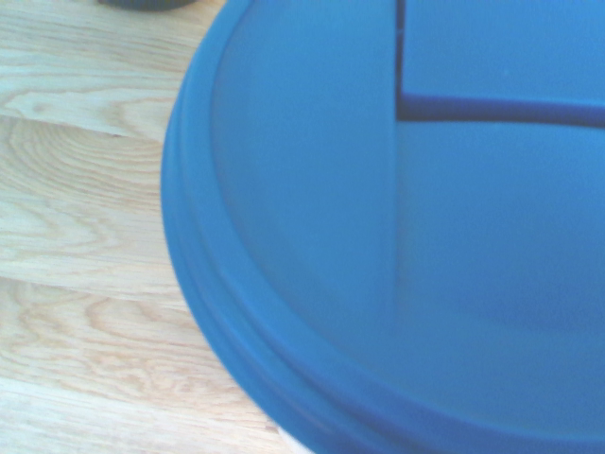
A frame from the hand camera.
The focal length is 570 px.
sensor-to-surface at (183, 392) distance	29.2 centimetres
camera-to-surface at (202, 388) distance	29.3 centimetres
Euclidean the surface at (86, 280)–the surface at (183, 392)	8.4 centimetres
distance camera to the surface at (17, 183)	34.1 centimetres
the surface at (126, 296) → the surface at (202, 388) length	6.6 centimetres
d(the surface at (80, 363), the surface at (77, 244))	6.8 centimetres
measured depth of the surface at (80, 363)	29.7 centimetres
